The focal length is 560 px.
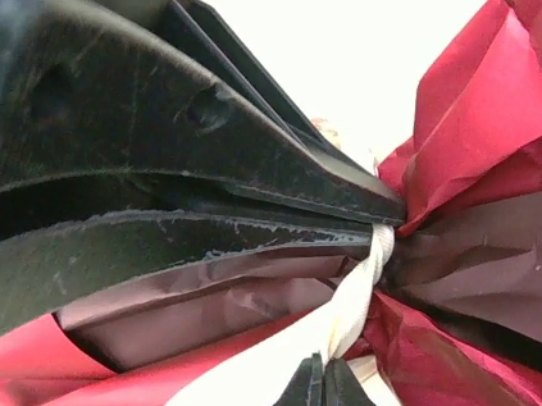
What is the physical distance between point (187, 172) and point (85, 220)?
1.9 cm

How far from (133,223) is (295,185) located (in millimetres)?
35

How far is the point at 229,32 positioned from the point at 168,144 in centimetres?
6.1

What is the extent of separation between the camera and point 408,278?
148 mm

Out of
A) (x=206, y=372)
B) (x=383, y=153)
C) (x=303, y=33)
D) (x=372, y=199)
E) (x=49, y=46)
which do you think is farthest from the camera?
(x=303, y=33)

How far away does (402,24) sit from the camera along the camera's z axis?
0.196m

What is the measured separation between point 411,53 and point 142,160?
134mm

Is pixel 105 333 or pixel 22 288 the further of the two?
pixel 105 333

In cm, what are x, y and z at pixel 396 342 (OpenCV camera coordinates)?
(3.2, 3.6, 13.9)

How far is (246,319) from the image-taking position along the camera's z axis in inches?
6.69

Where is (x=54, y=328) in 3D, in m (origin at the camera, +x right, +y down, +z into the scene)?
(-0.065, 0.038, 0.174)

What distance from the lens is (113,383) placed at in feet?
0.571

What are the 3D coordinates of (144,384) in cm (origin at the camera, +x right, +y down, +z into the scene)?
(-3.7, 5.4, 16.8)

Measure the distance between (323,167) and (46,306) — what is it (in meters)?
0.060

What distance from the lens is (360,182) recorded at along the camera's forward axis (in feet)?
0.440

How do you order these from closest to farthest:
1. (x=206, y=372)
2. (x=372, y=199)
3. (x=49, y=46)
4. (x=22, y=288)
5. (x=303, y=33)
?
(x=49, y=46), (x=22, y=288), (x=372, y=199), (x=206, y=372), (x=303, y=33)

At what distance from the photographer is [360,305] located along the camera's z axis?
0.143 meters

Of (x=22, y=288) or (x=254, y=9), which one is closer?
(x=22, y=288)

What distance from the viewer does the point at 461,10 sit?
181 millimetres

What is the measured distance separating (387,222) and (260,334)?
0.053m

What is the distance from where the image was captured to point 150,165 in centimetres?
8.9

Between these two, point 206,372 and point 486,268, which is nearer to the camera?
point 486,268

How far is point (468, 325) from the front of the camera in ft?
0.416
